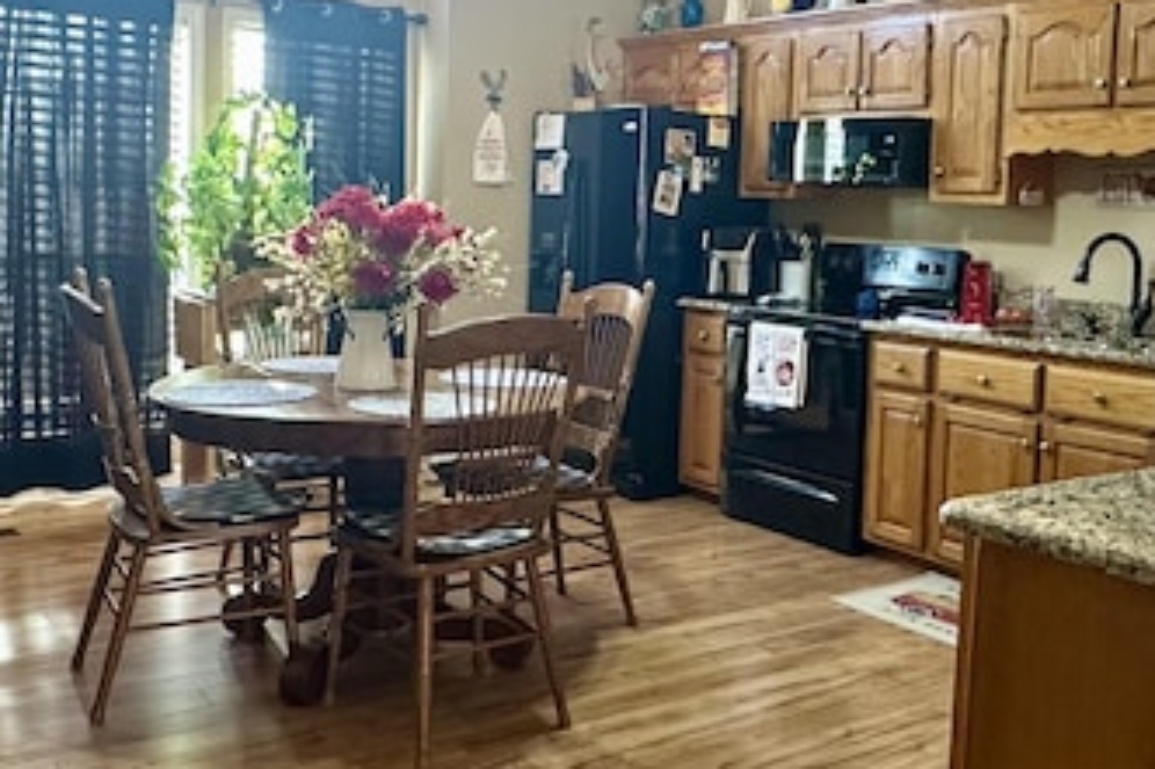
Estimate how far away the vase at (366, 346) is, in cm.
331.2
